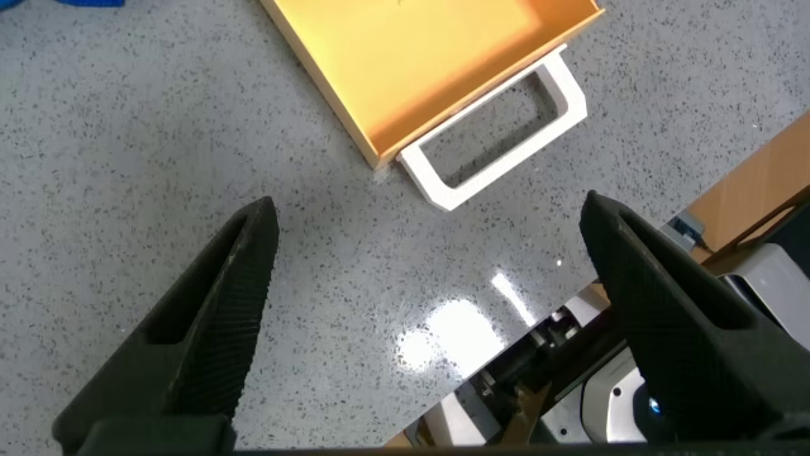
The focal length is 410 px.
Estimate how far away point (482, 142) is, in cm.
33.9
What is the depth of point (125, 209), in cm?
30.7
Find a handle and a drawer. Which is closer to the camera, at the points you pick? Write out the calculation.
Handle: pixel (446, 196), depth ≈ 30.3 cm
Drawer: pixel (406, 58), depth ≈ 33.5 cm
Compare the depths: 30.3 < 33.5
Closer to the camera: handle
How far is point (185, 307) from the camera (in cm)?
8.1
